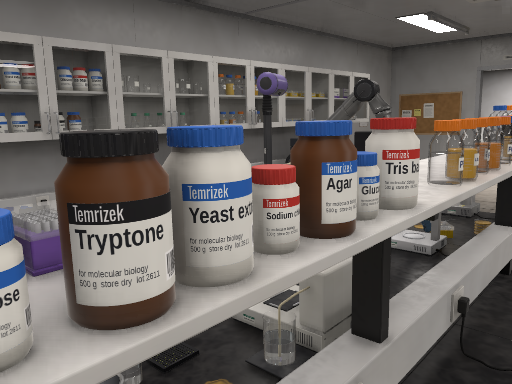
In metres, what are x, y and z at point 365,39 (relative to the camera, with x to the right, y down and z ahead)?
(1.459, -2.032, 5.808)

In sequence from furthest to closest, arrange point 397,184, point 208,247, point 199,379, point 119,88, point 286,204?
point 119,88, point 199,379, point 397,184, point 286,204, point 208,247

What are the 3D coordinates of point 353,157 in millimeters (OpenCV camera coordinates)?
(124, -44, 554)

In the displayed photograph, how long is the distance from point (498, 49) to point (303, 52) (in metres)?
2.718

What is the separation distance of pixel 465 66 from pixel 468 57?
0.119 m

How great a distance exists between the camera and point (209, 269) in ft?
1.327

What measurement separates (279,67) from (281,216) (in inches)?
152.78

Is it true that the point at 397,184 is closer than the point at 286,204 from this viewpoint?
No

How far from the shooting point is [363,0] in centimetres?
379.3

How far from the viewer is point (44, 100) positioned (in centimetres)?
258.4

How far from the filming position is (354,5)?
3961 mm

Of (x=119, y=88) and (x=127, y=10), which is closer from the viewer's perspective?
(x=119, y=88)

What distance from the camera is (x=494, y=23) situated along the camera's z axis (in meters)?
4.934

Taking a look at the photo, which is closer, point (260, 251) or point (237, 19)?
point (260, 251)

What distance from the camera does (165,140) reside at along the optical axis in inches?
143.78

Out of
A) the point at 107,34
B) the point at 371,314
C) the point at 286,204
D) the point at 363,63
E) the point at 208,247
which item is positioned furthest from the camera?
the point at 363,63

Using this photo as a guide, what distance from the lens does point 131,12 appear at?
330.3 centimetres

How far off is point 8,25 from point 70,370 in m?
3.015

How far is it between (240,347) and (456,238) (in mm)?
1578

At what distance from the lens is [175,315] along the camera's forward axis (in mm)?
354

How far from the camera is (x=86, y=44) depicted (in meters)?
2.741

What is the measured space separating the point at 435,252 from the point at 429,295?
1.059 meters

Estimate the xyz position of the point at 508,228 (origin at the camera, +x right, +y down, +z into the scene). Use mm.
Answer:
(1028, 149, 1774)
